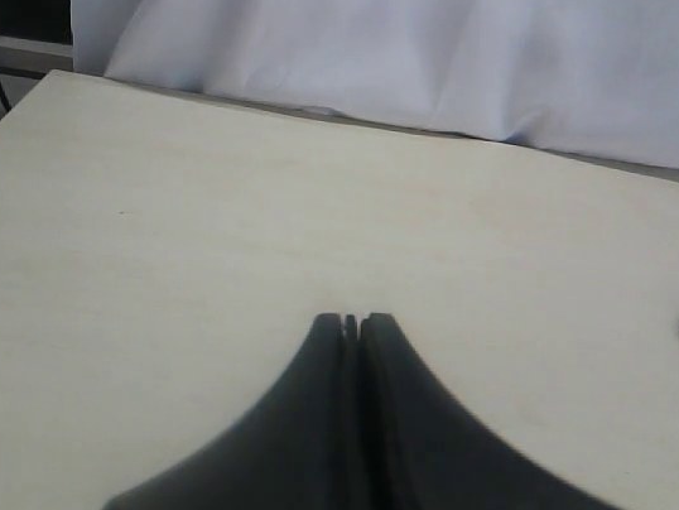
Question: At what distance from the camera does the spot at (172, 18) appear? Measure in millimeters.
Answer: about 563 millimeters

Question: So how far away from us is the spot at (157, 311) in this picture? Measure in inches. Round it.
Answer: about 15 inches

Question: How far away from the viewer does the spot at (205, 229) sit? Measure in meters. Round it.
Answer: about 0.45 meters

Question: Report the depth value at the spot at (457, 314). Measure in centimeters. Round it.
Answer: about 42 centimeters

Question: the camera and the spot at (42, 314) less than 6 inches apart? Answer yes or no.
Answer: no

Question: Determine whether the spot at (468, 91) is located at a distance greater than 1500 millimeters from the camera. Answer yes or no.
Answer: no

